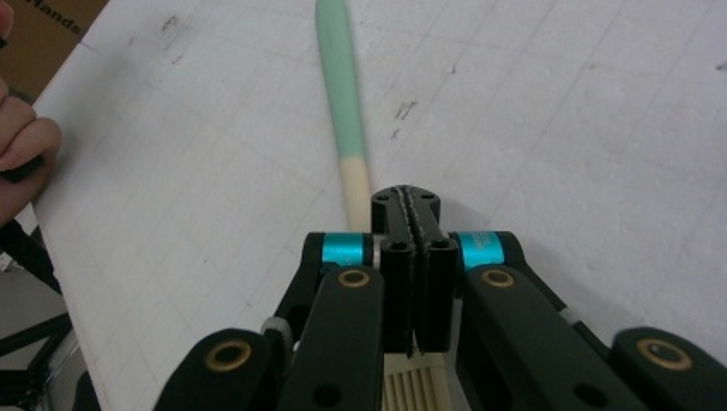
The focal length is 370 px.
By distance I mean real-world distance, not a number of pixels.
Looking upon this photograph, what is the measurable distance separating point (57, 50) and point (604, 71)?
201.6 cm

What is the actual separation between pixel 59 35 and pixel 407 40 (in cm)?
194.6

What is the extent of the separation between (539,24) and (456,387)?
4.32 inches

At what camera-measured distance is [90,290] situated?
19.0 cm

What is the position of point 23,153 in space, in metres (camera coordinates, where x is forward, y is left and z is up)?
(0.232, 0.214, 0.032)

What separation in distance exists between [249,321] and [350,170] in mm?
63

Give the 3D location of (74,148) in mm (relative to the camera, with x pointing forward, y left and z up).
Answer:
(276, 216, 42)

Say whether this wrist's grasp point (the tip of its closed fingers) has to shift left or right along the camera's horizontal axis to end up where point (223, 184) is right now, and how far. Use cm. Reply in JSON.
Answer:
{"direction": "left", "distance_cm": 7.2}

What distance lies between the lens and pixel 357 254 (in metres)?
0.08

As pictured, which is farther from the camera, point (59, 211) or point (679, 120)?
point (59, 211)

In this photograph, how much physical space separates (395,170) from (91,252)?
7.23 inches

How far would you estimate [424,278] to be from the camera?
0.238 feet

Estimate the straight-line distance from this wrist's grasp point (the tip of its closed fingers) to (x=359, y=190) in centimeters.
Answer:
2.0

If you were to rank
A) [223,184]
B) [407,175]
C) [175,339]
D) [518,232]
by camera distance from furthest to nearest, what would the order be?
1. [223,184]
2. [175,339]
3. [407,175]
4. [518,232]

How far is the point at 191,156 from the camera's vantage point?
189 mm

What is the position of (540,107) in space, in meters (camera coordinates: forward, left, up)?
(0.107, -0.051, 0.028)

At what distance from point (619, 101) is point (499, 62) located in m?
0.04

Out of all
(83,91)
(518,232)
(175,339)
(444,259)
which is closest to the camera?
(444,259)

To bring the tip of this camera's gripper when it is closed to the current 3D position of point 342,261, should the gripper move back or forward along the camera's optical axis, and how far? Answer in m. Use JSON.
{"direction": "back", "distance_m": 0.033}

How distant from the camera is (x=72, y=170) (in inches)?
10.33

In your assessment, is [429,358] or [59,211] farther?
[59,211]

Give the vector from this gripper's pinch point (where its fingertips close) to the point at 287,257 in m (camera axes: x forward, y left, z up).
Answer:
(0.020, 0.036, -0.012)

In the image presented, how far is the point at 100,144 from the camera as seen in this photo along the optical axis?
0.25 metres

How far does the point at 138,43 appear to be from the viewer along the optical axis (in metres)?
0.29

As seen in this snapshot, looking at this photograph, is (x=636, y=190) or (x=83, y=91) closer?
(x=636, y=190)

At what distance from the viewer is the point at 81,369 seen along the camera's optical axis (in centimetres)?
118.5

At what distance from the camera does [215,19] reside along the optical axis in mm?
239
